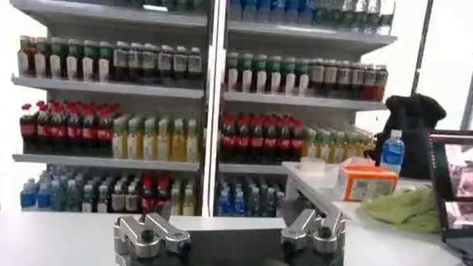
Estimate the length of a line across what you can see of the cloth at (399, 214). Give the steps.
Physical size ≈ 9.0 cm
Edges: (396, 191), (401, 228)
Apparent size = √((401 − 396)² + (228 − 191)²) = 37 px
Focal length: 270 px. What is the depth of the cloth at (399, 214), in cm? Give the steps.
Depth = focal length × physical size ÷ apparent size = 270 × 9.0 ÷ 37 = 65.7 cm
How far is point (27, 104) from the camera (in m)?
1.292
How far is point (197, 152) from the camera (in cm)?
135.4
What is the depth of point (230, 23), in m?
1.291
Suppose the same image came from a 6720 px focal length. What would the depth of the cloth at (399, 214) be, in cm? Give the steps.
Depth = focal length × physical size ÷ apparent size = 6720 × 9.0 ÷ 37 = 1634.6 cm
